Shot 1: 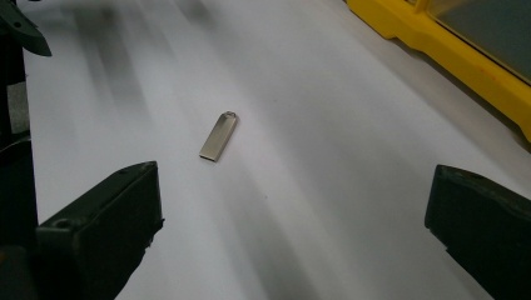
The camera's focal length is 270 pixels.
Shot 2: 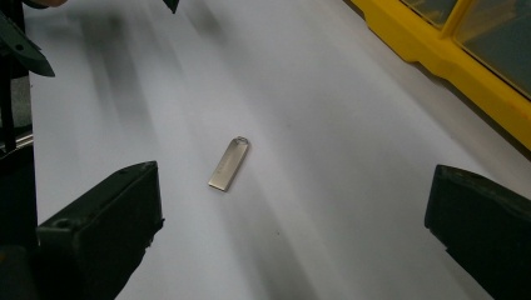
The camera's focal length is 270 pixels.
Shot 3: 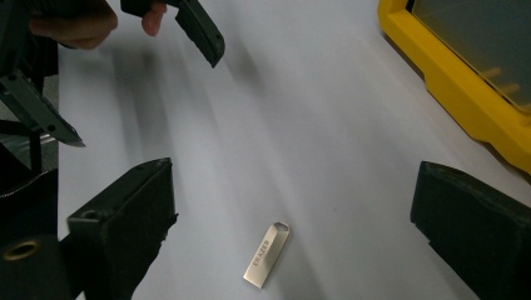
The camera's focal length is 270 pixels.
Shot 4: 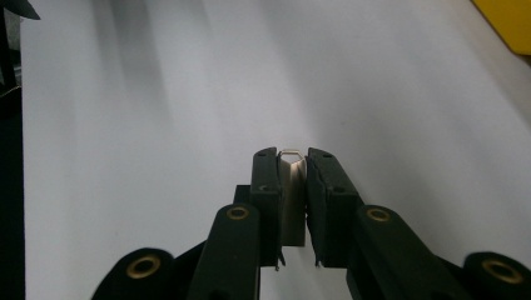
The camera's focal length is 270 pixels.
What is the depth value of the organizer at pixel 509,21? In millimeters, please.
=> 148
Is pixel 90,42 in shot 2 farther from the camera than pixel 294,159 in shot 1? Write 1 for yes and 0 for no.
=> 1
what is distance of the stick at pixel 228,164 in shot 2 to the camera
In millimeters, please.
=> 178
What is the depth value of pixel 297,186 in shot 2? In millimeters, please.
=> 168
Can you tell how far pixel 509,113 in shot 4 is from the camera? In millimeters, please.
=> 142
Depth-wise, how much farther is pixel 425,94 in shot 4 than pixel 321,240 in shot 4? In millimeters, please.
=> 73
